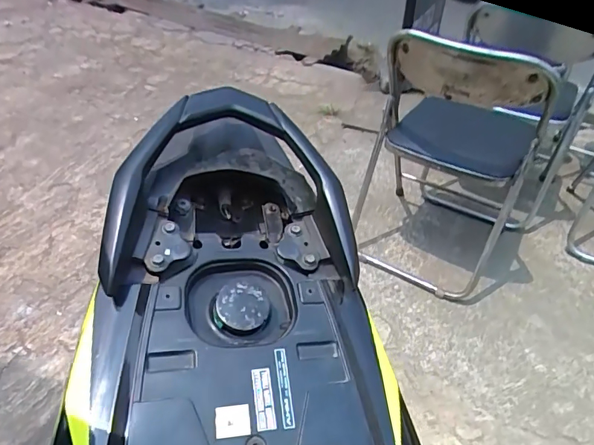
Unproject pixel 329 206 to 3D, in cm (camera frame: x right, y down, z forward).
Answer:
(4.0, -2.0, 55.9)

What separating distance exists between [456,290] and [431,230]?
1.034 ft

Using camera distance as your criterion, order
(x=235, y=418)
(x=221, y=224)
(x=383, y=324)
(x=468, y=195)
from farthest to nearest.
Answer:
(x=468, y=195) > (x=383, y=324) > (x=221, y=224) > (x=235, y=418)

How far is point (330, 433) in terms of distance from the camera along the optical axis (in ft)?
1.35

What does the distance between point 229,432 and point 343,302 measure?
0.18 meters

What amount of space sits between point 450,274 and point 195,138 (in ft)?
3.65

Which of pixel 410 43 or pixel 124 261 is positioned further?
pixel 410 43

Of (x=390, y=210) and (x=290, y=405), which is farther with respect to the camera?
(x=390, y=210)

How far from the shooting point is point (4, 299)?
1.26 m

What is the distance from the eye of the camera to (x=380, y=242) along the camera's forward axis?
5.197 feet

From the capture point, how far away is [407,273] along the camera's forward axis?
145.9 cm

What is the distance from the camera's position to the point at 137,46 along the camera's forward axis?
2616mm

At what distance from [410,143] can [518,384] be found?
0.76 metres

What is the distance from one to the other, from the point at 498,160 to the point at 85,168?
1472mm

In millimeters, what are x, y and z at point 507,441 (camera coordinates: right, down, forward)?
(502, 523, 1072)

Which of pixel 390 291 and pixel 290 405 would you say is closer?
pixel 290 405

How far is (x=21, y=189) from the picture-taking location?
1.58 m

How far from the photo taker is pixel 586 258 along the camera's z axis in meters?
1.57

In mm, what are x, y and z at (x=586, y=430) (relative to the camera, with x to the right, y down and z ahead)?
(712, 513, 1105)

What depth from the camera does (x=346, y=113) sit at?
8.044ft

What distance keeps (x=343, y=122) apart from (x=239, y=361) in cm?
215.5

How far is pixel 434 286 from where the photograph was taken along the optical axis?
142.1cm

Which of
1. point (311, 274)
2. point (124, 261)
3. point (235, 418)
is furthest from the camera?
point (311, 274)
